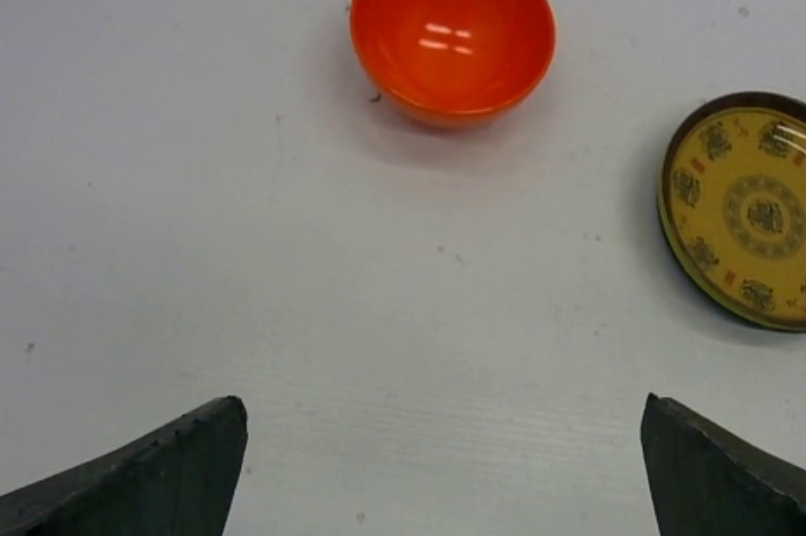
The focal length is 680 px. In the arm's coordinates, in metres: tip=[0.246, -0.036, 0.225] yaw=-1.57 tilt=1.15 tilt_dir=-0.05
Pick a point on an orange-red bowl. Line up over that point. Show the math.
Orange-red bowl: pixel (454, 25)
Going straight down, the gripper lands at: (405, 505)
Error right in the picture ~ 0.020 m
Error up in the picture ~ 0.273 m
Picture right, in the arm's axes = (cos(yaw), sin(yaw)) = (cos(-1.57), sin(-1.57)) = (0.001, -1.000)
Picture up, in the arm's axes = (-sin(yaw), cos(yaw)) = (1.000, 0.001)
Move = error right * picture right + error up * picture up = 0.020 * (0.001, -1.000) + 0.273 * (1.000, 0.001) = (0.273, -0.020) m
Goal = tip + move = (0.246, -0.036) + (0.273, -0.020) = (0.519, -0.056) m
Distance to move = sqrt(0.273**2 + (-0.020)**2) = 0.274 m
Lined up before moving (within 0.02 m)? 0.274 >= 0.02, so no
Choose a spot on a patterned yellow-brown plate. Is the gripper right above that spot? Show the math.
Patterned yellow-brown plate: pixel (779, 219)
Going straight down, the gripper lands at: (405, 505)
Error right in the picture ~ 0.219 m
Error up in the picture ~ 0.168 m
Picture right, in the arm's axes = (cos(yaw), sin(yaw)) = (cos(-1.57), sin(-1.57)) = (0.001, -1.000)
Picture up, in the arm's axes = (-sin(yaw), cos(yaw)) = (1.000, 0.001)
Move = error right * picture right + error up * picture up = 0.219 * (0.001, -1.000) + 0.168 * (1.000, 0.001) = (0.168, -0.219) m
Goal = tip + move = (0.246, -0.036) + (0.168, -0.219) = (0.414, -0.255) m
Distance to move = sqrt(0.168**2 + (-0.219)**2) = 0.276 m
Lined up (within 0.02 m)? 0.276 >= 0.02, so no
